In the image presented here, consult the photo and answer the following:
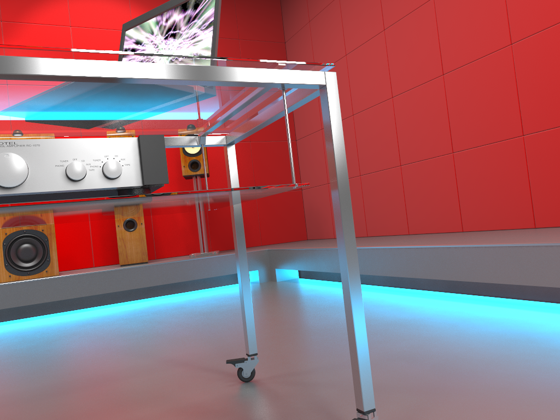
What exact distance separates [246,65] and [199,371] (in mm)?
1008

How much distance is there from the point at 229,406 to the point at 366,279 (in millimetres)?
1936

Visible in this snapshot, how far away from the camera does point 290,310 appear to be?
2351 mm

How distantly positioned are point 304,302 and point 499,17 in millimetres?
1892

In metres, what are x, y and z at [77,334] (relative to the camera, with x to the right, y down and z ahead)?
(-0.98, 0.60, 2.35)

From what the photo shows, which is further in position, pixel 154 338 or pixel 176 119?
pixel 154 338

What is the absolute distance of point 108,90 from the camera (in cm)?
86

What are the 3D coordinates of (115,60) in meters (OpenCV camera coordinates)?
(-0.25, -0.22, 0.73)

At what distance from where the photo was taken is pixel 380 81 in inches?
143

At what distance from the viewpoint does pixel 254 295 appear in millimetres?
3070

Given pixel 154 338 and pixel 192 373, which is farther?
pixel 154 338

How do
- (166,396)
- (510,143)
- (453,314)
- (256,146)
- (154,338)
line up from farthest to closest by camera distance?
(256,146), (510,143), (154,338), (453,314), (166,396)

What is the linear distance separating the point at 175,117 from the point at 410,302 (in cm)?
152

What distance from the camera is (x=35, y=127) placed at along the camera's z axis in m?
1.06

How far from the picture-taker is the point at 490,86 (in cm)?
276

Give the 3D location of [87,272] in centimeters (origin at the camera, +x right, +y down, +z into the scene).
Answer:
(-132, 43, 332)

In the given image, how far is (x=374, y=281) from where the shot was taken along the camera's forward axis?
2900 mm

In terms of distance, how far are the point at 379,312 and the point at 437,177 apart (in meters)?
1.43

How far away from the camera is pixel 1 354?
209 cm

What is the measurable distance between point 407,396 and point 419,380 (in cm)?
11

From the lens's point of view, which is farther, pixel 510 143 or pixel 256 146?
pixel 256 146

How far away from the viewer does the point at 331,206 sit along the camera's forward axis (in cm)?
439

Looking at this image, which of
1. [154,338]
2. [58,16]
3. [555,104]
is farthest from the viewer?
[58,16]
